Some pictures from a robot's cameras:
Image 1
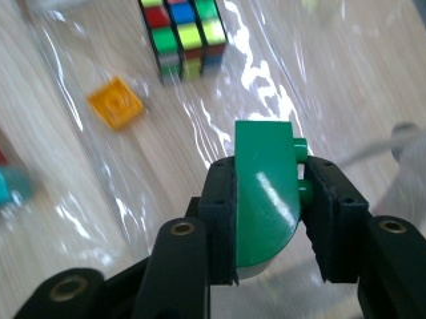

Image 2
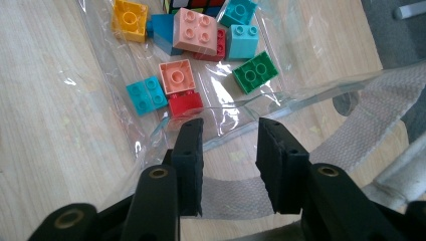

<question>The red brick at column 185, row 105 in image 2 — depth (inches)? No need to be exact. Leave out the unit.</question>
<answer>9</answer>
